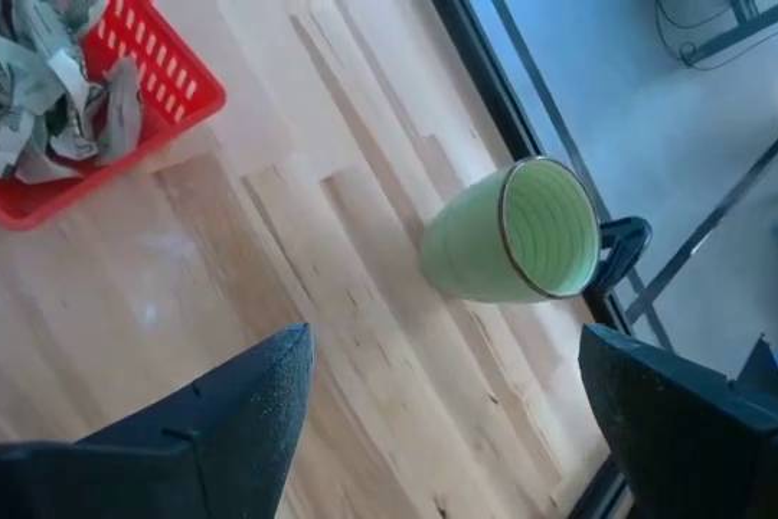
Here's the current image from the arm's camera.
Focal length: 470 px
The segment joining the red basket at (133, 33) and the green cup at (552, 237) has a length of 278 millimetres.
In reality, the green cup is 87 millimetres wide.
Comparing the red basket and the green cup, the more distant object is the green cup.
